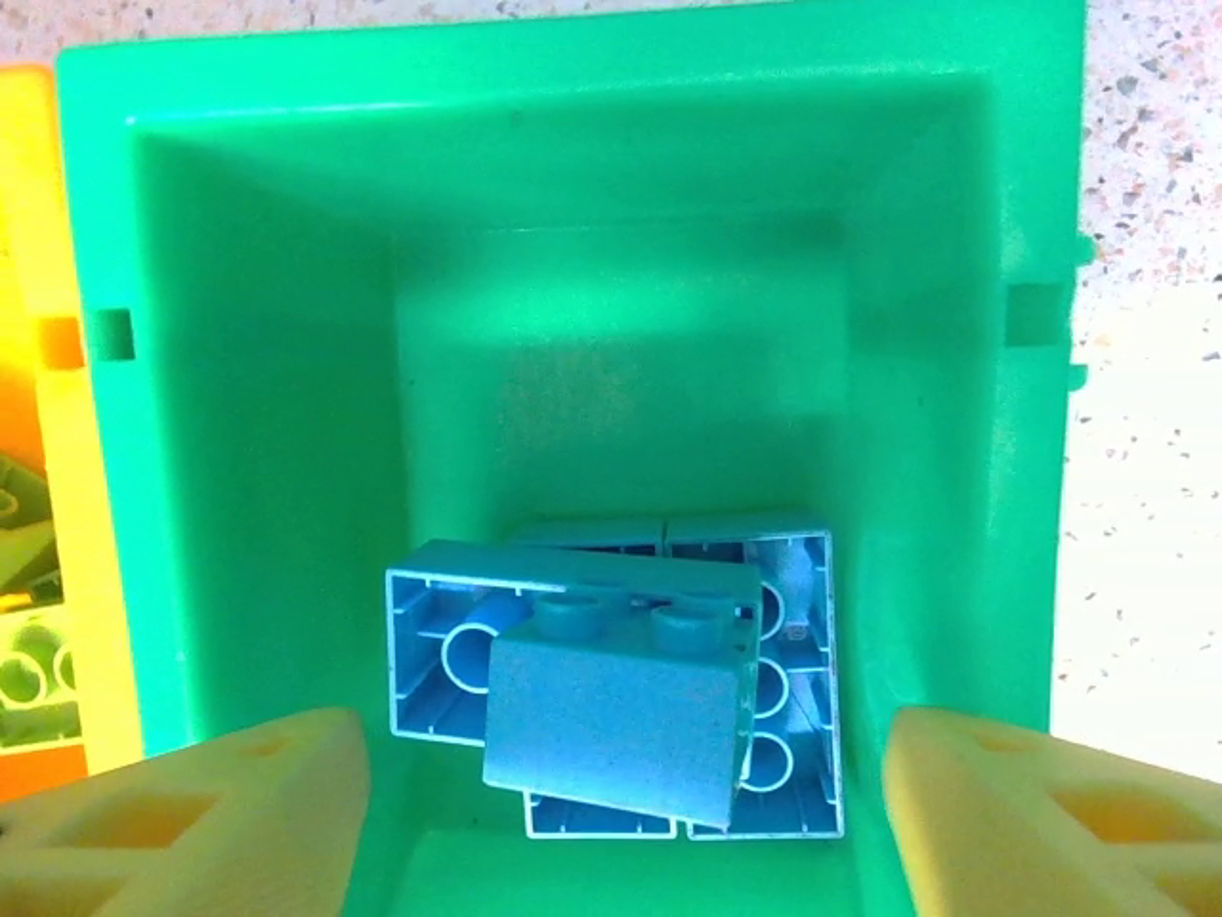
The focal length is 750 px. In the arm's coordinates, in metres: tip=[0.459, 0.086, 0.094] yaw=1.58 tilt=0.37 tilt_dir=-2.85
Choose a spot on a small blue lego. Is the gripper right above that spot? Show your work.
Small blue lego: pixel (615, 723)
Where the gripper would land: (634, 699)
Offset right in the image ~ -0.003 m
Offset up in the image ~ -0.004 m
Image right, in the arm's axes = (cos(yaw), sin(yaw)) = (cos(1.58), sin(1.58)) = (-0.009, 1.000)
Image up, in the arm's axes = (-sin(yaw), cos(yaw)) = (-1.000, -0.009)
Move = offset right * image right + offset up * image up = -0.003 * (-0.009, 1.000) + (-0.004) * (-1.000, -0.009) = (0.004, -0.003) m
Target = tip + move = (0.459, 0.086) + (0.004, -0.003) = (0.463, 0.083) m
Length of the move = sqrt(0.004**2 + (-0.003)**2) = 0.005 m
Lined up (within 0.02 m)? 0.005 < 0.02, so yes
